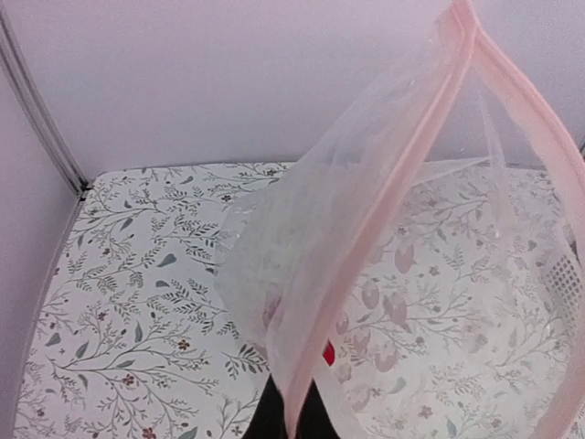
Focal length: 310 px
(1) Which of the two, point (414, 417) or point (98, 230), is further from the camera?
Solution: Point (98, 230).
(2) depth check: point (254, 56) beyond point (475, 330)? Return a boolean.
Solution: True
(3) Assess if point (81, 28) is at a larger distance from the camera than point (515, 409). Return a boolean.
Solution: True
